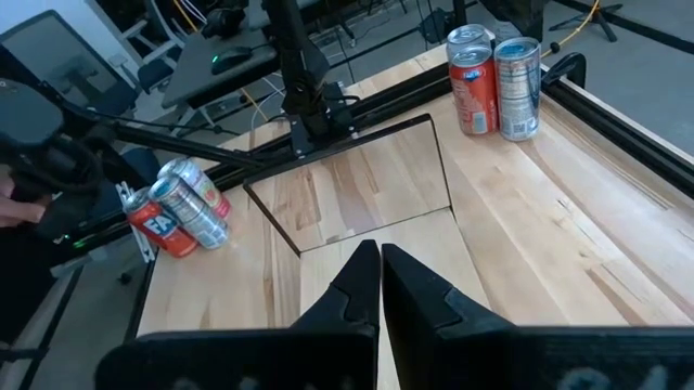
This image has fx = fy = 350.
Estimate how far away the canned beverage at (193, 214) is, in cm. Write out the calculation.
Actual span ≈ 13.9 cm
Edge pixels: (157, 180), (223, 241)
Span in pixels = sqrt((223 - 157)^2 + (241 - 180)^2) = 90 px
Depth = focal length * actual span / span in pixels = 350 * 13.9 / 90 = 54.1 cm
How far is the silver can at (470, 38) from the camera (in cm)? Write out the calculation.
Actual span ≈ 5.9 cm
Edge pixels: (447, 46), (486, 33)
Span in pixels = sqrt((486 - 447)^2 + (46 - 33)^2) = 41 px
Depth = focal length * actual span / span in pixels = 350 * 5.9 / 41 = 50.4 cm
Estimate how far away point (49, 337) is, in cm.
189.7
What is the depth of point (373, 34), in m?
3.12
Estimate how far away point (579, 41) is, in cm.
205.9
